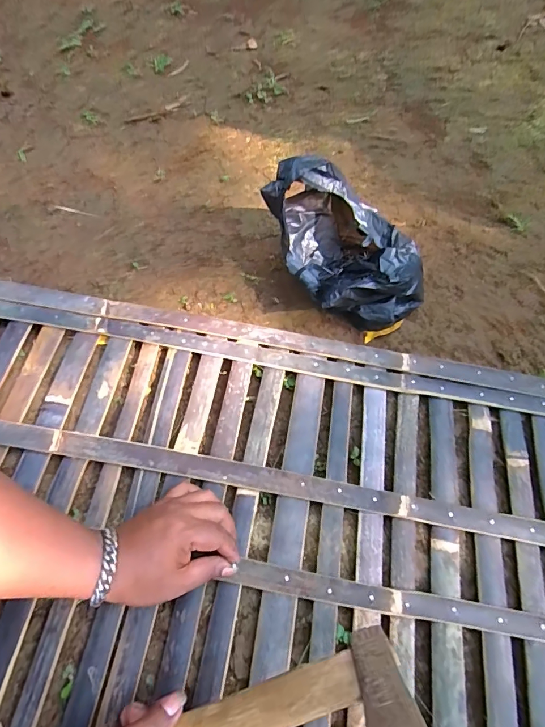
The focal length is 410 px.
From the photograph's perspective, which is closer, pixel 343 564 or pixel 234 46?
pixel 343 564

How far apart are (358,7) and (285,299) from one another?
0.781 m

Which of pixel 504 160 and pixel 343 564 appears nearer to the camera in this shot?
pixel 343 564

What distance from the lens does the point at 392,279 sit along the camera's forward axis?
0.479 metres

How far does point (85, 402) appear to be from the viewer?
500 millimetres

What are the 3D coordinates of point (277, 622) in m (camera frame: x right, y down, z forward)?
(0.005, 0.256, 0.406)

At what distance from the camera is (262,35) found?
2.757 ft

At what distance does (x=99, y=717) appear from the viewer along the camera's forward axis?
0.371 meters

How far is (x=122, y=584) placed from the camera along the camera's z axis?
0.359 m

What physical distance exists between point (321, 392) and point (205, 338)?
164 millimetres

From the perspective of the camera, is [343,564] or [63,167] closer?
[343,564]

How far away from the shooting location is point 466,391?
0.523 m

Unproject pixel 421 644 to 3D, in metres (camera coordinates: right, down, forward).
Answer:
(0.153, 0.288, 0.422)

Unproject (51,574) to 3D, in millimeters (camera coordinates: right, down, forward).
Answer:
(-173, 165, 321)

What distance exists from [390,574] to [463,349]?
0.312 metres

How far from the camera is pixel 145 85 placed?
2.471 feet

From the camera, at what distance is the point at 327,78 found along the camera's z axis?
2.618ft

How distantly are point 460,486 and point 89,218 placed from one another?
642mm

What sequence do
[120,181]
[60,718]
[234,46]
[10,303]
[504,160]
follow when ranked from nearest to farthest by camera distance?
[60,718]
[10,303]
[120,181]
[504,160]
[234,46]

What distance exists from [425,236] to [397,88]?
14.22 inches

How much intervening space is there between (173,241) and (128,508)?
0.384 m

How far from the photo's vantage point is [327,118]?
747 mm

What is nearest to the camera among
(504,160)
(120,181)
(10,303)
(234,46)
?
(10,303)
